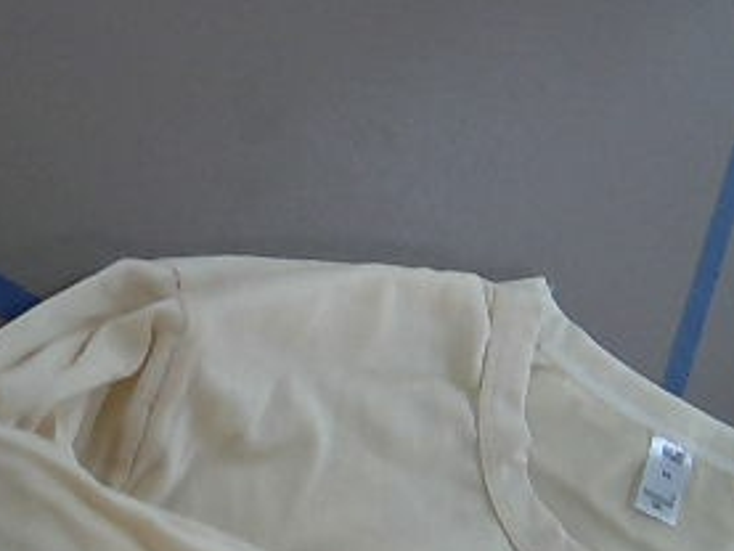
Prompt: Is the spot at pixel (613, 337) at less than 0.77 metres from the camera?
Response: yep

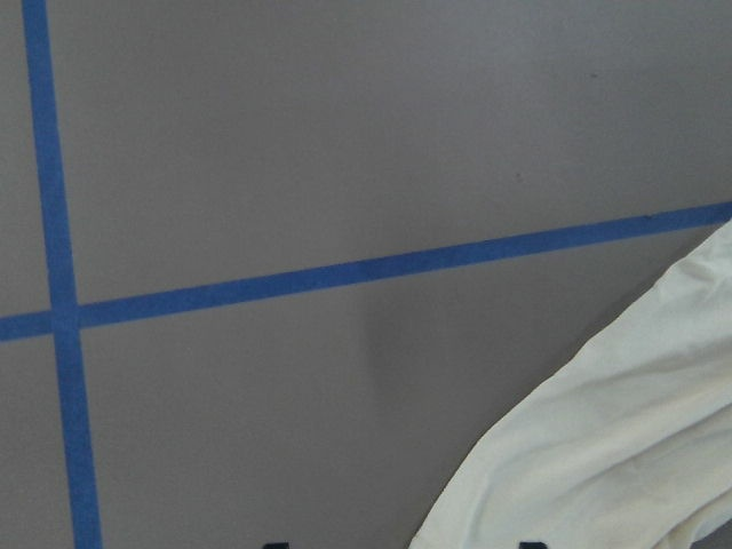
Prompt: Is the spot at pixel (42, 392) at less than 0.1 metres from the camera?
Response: nope

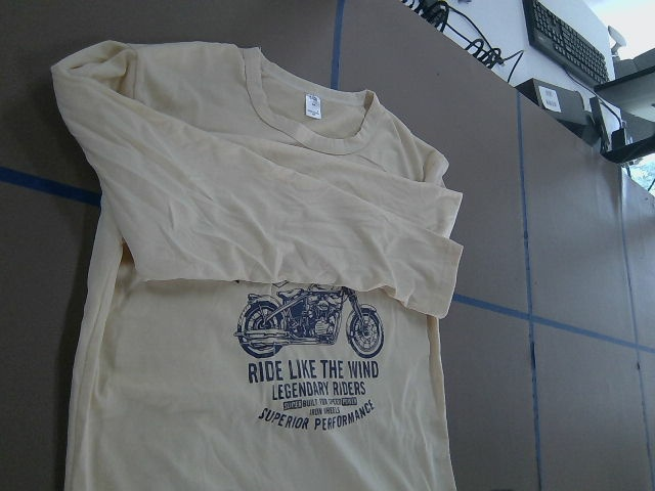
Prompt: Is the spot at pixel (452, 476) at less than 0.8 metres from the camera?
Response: yep

